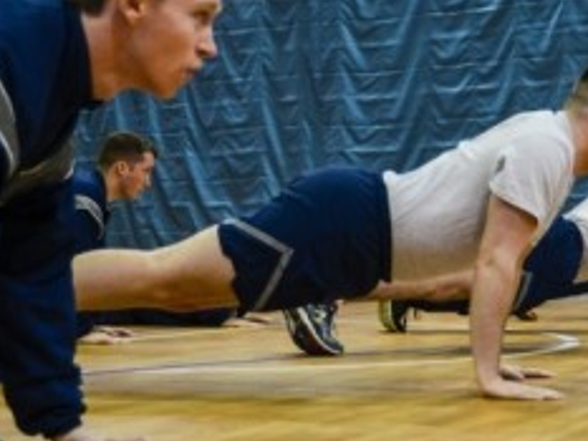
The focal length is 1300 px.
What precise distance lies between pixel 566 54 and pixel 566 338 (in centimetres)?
411

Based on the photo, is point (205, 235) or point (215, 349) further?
point (215, 349)

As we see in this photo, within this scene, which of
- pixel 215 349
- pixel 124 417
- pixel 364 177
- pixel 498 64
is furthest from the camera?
pixel 498 64

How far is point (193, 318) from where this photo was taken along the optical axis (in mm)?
7180

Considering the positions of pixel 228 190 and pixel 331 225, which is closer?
pixel 331 225

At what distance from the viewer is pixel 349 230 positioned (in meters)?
3.63

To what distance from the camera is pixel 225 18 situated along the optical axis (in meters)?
10.7

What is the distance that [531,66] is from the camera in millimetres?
9580

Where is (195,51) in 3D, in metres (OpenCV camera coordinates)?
(-0.16, -0.27, 2.13)

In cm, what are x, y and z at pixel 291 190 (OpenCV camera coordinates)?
(-1, -9, 371)

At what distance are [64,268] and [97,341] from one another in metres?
3.76

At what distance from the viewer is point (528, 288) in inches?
201

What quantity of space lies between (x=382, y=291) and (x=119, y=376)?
136 centimetres

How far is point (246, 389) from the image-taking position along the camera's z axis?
12.3ft

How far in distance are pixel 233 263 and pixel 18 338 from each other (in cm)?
144

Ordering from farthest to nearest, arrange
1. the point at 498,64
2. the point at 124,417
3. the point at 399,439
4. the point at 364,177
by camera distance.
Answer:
the point at 498,64 > the point at 364,177 > the point at 124,417 > the point at 399,439

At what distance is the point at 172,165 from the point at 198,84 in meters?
0.70

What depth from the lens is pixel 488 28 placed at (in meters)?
9.73

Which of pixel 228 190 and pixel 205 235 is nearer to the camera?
pixel 205 235

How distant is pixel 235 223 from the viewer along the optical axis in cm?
371

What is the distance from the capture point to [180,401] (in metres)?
3.43

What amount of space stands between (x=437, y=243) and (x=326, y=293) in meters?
0.35

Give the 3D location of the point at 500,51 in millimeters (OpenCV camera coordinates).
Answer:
(1545, -1261, 9678)
